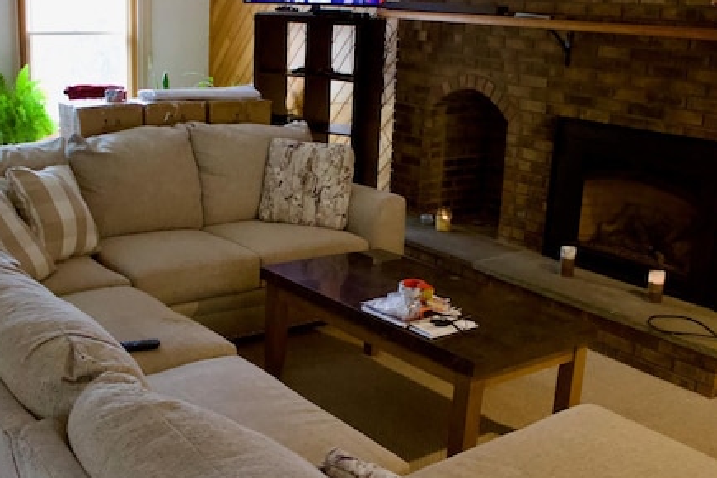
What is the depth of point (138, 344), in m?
2.738
